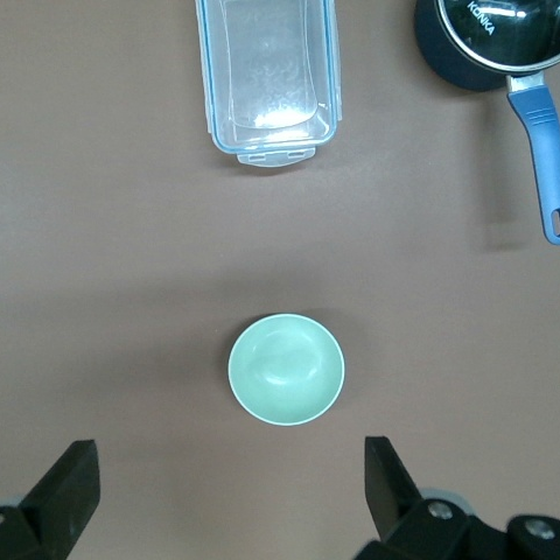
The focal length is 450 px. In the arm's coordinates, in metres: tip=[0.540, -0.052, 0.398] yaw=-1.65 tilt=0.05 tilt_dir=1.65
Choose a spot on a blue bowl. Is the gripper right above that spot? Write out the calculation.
Blue bowl: pixel (286, 364)
Going straight down, the gripper lands at: (264, 290)
Gap right in the picture ≈ 0.025 m
Gap up in the picture ≈ -0.093 m
Picture right, in the arm's axes = (cos(yaw), sin(yaw)) = (cos(-1.65), sin(-1.65)) = (-0.079, -0.997)
Picture up, in the arm's axes = (-sin(yaw), cos(yaw)) = (0.997, -0.079)
Move = gap right * picture right + gap up * picture up = 0.025 * (-0.079, -0.997) + (-0.093) * (0.997, -0.079) = (-0.095, -0.018) m
Goal = tip + move = (0.540, -0.052) + (-0.095, -0.018) = (0.445, -0.070) m
Distance to move = sqrt((-0.095)^2 + (-0.018)^2) = 0.097 m
Lined up (within 0.02 m)? 0.097 >= 0.02, so no
